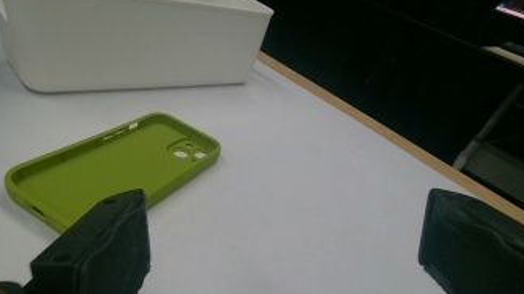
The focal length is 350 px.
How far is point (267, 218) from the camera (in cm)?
26.6
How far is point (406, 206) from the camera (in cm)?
34.0
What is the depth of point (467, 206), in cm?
8.2
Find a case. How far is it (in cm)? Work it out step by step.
Position in the image: (154, 152)
Opposite edges: (25, 208), (209, 137)
Span in pixels = sqrt((209 - 25)^2 + (208 - 137)^2) = 197 px
Physical span ≈ 15.4 cm
Depth = focal length * physical span / span in pixels = 350 * 15.4 / 197 = 27.4 cm
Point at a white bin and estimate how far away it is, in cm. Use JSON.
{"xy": [88, 42], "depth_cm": 30.2}
